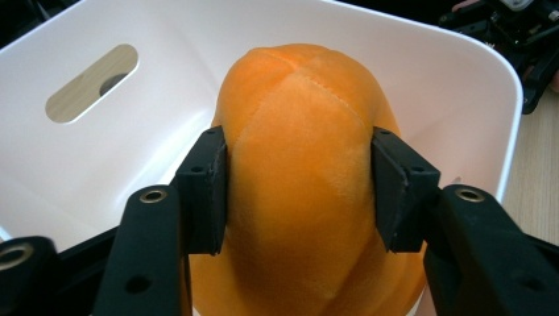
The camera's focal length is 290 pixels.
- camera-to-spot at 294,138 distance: 9.3 cm
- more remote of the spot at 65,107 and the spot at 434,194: the spot at 65,107
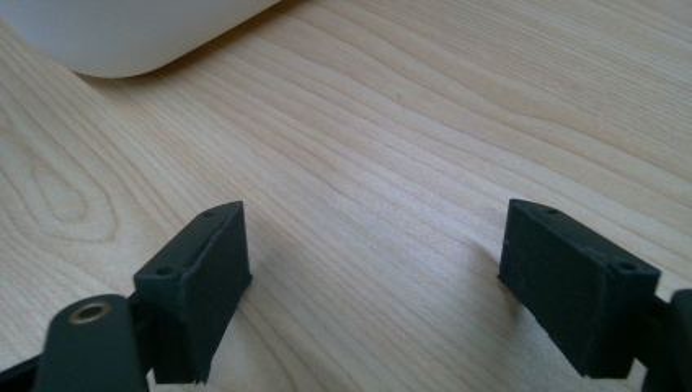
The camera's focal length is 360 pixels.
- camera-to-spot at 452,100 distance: 14.3 cm
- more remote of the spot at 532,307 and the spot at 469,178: the spot at 469,178
